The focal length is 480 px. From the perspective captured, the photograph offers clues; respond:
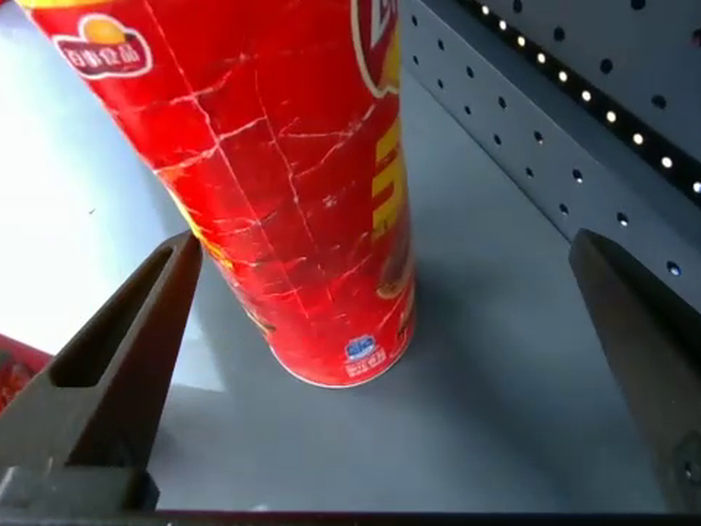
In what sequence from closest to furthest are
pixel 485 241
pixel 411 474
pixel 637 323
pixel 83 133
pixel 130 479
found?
pixel 130 479
pixel 637 323
pixel 411 474
pixel 485 241
pixel 83 133

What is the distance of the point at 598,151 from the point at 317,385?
14.7 cm

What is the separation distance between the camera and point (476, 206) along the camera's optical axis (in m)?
0.238

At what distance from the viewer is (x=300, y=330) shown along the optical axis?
0.494 feet

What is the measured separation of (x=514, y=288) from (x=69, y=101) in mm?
303

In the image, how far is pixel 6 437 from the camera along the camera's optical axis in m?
0.068

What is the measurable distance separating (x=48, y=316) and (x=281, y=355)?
5.46 inches

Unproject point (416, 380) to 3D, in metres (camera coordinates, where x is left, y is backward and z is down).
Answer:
(-0.028, -0.203, 0.050)

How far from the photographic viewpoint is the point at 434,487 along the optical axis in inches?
7.21

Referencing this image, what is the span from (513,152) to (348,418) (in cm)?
14.5

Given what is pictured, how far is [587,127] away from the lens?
18.9 cm

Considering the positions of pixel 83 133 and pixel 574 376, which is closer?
pixel 574 376

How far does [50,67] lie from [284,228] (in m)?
0.326

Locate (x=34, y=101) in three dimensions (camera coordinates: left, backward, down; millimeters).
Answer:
(213, -318, -109)

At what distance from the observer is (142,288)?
99 mm

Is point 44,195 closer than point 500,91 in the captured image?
No

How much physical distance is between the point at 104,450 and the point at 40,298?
0.208m

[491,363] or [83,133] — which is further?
[83,133]

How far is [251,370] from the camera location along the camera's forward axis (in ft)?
0.701

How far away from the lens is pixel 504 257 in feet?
0.732

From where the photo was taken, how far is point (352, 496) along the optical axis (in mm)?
185

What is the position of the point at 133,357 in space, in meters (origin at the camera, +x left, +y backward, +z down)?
(0.039, -0.085, 0.017)

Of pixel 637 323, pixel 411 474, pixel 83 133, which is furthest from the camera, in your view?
pixel 83 133
